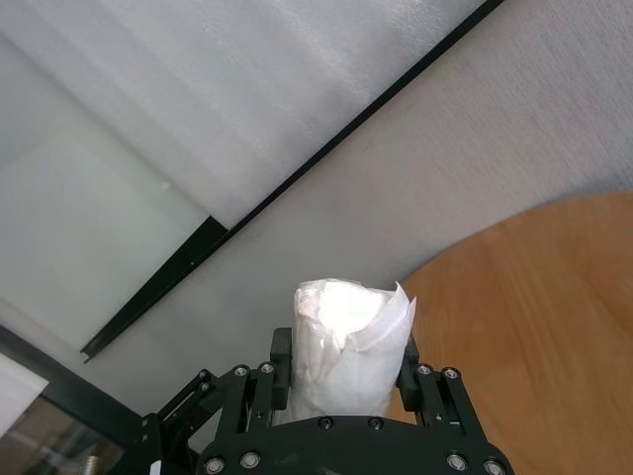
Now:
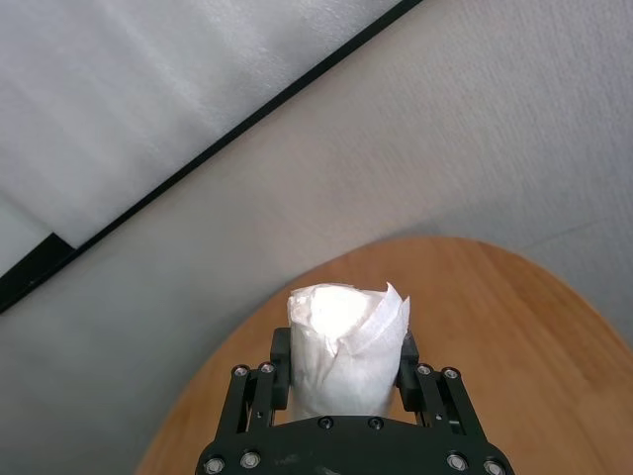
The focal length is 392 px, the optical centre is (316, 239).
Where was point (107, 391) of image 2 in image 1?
[253, 362]
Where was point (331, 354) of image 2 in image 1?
moved
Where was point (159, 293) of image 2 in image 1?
[302, 270]
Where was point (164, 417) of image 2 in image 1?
hidden
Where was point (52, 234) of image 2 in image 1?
[210, 216]
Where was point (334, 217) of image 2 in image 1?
[489, 181]
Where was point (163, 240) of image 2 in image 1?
[307, 218]
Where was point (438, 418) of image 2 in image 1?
on the gripper
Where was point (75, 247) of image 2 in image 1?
[229, 228]
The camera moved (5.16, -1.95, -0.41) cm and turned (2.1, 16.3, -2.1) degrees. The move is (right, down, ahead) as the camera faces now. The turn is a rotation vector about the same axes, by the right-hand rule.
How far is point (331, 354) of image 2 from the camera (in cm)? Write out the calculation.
In image 1: it moved, so can't triangulate
Estimated depth ≈ 13.5 cm
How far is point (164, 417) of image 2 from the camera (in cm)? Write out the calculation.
In image 1: hidden, so can't triangulate
Estimated depth ≈ 107.0 cm
